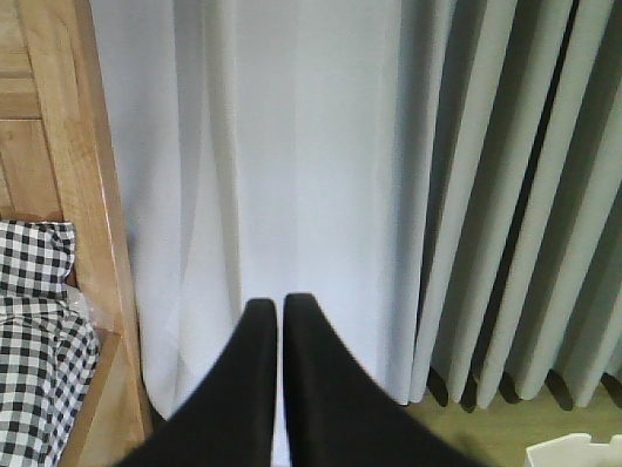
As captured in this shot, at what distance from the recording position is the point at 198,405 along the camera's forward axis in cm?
8.0

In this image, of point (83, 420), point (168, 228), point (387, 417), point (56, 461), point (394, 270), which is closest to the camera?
point (387, 417)

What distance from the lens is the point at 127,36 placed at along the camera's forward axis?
0.780 metres

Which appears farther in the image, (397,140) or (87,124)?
(397,140)

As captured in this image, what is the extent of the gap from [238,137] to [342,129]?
0.152 metres

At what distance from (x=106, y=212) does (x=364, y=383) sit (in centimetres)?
73.8

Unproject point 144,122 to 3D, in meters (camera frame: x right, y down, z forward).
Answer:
(-0.244, -0.163, 0.837)

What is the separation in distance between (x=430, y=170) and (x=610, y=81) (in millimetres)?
307

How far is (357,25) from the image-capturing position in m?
0.762

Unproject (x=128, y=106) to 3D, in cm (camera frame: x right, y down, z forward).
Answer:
(-26.4, -18.4, 82.1)

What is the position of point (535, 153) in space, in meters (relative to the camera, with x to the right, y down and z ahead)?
(0.369, -0.133, 0.980)

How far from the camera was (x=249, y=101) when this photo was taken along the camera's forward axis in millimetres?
766

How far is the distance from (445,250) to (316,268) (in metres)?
0.270

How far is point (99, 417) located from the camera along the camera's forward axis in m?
0.774

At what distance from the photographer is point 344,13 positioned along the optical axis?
2.479ft

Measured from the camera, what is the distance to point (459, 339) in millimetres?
1211

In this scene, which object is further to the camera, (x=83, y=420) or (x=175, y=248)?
(x=175, y=248)

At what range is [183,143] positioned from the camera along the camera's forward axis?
0.856m

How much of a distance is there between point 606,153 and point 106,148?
2.585 feet

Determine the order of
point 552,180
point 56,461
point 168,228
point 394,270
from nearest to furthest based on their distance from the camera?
point 56,461 < point 168,228 < point 552,180 < point 394,270

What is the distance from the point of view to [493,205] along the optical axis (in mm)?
1034

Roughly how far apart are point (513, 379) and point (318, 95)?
827 millimetres

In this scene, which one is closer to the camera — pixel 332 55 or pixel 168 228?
pixel 332 55
